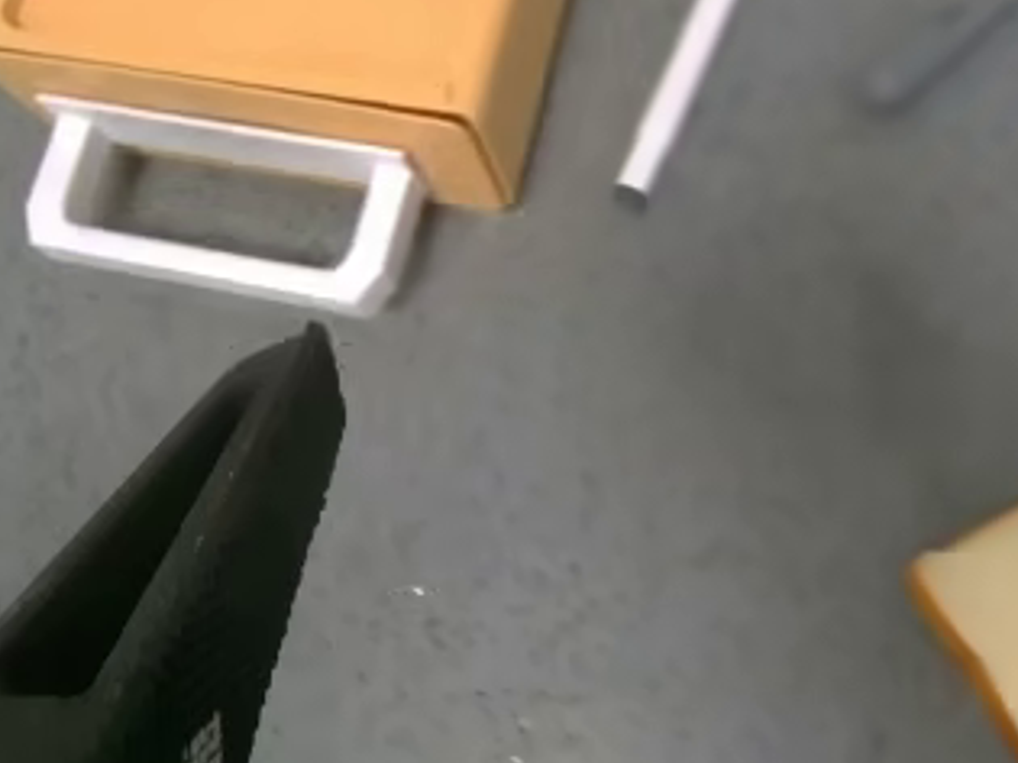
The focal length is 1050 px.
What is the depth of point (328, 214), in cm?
43.1
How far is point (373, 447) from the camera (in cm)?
40.5
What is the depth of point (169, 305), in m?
0.428
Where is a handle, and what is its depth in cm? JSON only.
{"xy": [98, 130], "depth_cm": 40.5}
